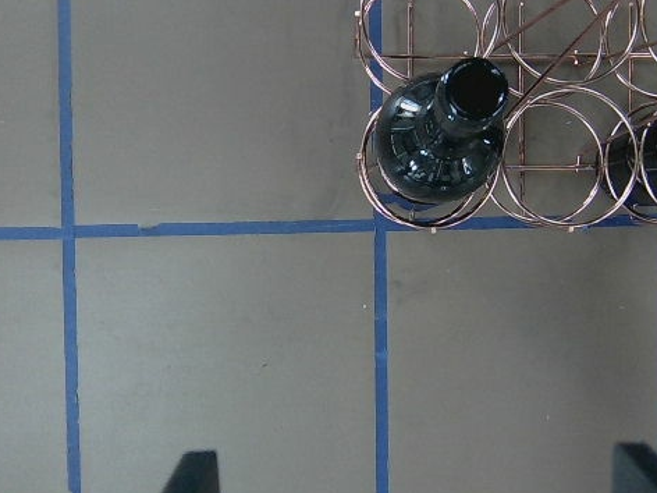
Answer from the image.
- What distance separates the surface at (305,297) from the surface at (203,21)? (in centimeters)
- About 23.0 cm apart.
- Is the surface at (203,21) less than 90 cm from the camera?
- Yes
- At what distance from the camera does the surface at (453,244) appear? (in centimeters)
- I'd estimate 50.6 cm.
